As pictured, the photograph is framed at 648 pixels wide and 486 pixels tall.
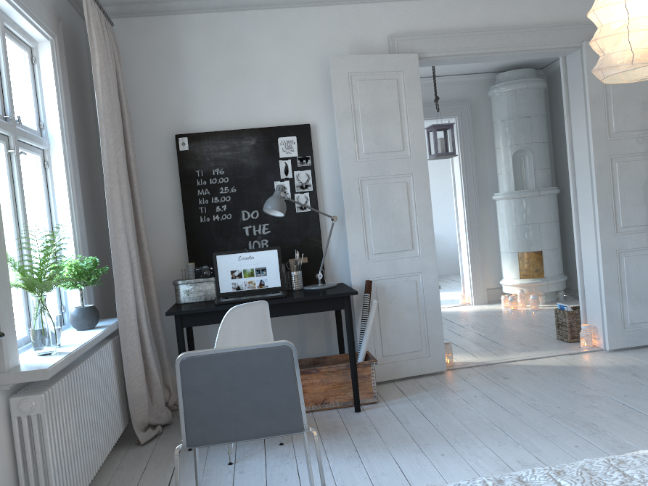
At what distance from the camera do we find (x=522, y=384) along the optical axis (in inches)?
167

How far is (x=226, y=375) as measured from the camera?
226 cm

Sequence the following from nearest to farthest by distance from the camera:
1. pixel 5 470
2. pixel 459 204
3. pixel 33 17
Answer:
1. pixel 5 470
2. pixel 33 17
3. pixel 459 204

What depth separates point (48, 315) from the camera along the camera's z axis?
275 centimetres

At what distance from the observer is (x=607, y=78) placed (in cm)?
233

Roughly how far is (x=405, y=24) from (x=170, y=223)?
7.31 feet

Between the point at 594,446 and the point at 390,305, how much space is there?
1.83 meters

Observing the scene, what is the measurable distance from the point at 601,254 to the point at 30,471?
13.4 feet

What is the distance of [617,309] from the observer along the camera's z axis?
486 centimetres

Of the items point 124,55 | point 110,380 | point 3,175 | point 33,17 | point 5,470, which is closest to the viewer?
point 5,470

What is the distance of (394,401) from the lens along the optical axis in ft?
13.6

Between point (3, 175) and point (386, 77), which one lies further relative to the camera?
point (386, 77)

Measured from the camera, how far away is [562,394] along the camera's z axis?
3931 mm

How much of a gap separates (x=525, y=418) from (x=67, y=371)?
2.40 metres

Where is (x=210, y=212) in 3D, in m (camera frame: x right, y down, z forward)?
(-0.80, -0.21, 4.54)

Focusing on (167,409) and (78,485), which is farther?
(167,409)

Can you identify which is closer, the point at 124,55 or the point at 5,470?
the point at 5,470

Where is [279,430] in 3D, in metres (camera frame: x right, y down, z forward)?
(-0.16, 0.69, 2.34)

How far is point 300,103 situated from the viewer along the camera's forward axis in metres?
4.65

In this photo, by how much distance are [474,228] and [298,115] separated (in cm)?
389

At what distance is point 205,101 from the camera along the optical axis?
4.58m

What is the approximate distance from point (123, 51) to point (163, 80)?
12.9 inches

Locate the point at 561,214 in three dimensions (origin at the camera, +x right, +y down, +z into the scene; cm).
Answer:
(295, -36, 798)
